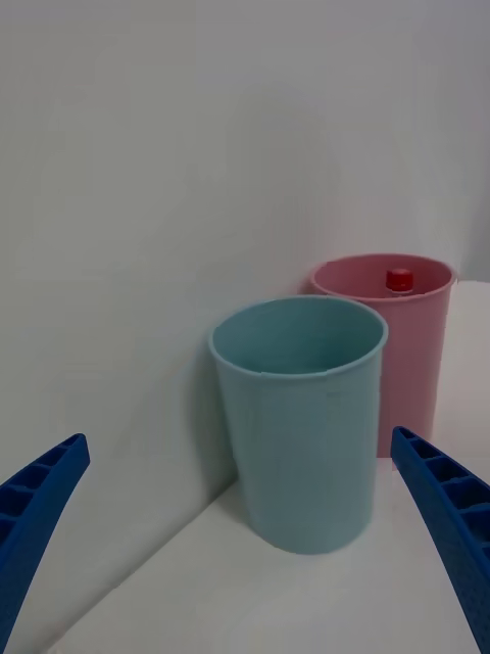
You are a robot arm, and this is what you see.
- From this vantage point, how far off is the point at 202,518 (inches)? Just the number.
= 18.2
- Estimate, in the real 3D scene, the distance from the point at 237,87 to the pink bin at 424,337. Answer in inches. Just the number. Not visible? Then just say unknown.
= 12.7
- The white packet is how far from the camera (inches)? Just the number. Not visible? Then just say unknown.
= unknown
- Tell me the distance from the viewpoint to the point at 202,232. Answer in inches. Just the number.
= 15.4
